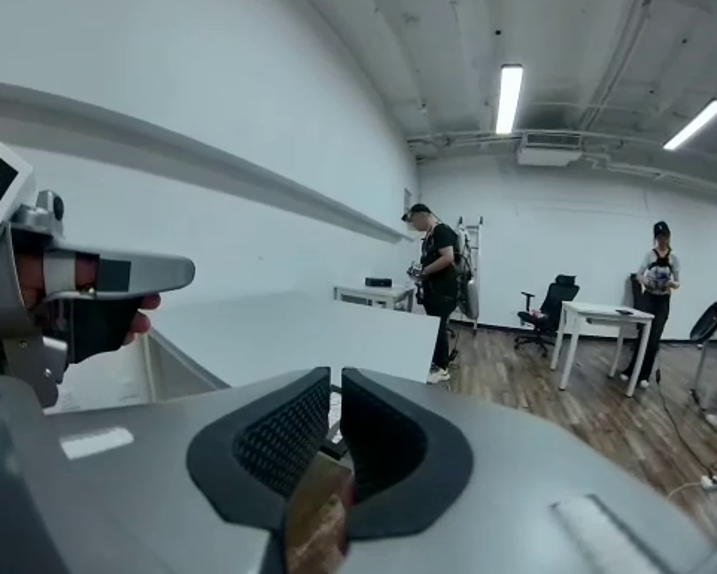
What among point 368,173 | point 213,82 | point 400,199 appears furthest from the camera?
point 400,199

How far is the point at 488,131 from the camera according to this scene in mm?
2495

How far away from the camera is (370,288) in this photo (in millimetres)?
2029

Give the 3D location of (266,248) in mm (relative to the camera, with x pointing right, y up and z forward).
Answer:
(-553, 228, 1262)

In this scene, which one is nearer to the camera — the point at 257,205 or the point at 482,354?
the point at 257,205

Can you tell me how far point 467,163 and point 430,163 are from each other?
0.671 metres

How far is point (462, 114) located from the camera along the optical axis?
2.525m

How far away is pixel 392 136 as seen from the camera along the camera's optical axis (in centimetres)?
264.2

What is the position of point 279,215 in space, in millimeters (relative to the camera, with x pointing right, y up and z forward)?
(-500, 451, 1323)

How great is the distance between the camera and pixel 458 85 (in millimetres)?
2016

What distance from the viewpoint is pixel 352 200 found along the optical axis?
184.5 centimetres

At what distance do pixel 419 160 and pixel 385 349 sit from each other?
413.7 cm

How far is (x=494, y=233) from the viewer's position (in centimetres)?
335.3

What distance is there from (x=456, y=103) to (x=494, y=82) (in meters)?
0.580

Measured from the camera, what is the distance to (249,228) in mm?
1136

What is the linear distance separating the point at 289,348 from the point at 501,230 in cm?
384.7

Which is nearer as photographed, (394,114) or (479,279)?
(394,114)

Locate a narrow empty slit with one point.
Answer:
(336, 379)
